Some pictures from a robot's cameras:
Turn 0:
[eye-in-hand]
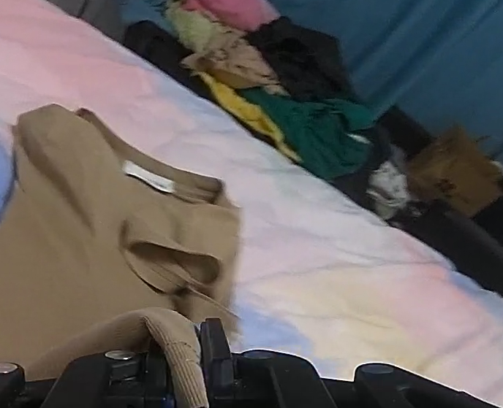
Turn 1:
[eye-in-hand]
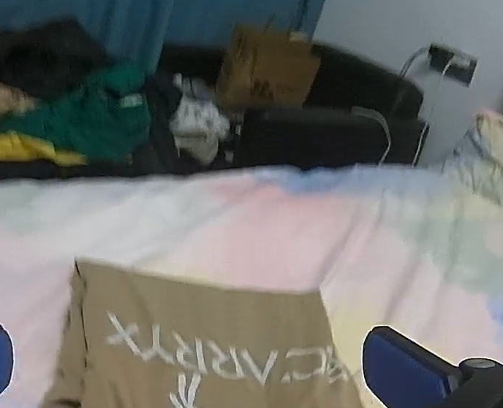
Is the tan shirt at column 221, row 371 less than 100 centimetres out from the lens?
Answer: yes
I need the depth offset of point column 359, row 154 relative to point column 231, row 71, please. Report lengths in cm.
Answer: -28.6
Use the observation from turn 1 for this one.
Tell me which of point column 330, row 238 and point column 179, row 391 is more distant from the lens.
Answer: point column 330, row 238
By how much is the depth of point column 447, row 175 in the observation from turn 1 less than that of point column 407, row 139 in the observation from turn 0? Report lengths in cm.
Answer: 78.7
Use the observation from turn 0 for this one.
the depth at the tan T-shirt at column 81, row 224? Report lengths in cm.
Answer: 41.2
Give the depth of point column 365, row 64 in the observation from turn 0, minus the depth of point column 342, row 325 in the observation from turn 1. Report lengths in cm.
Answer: 123.5
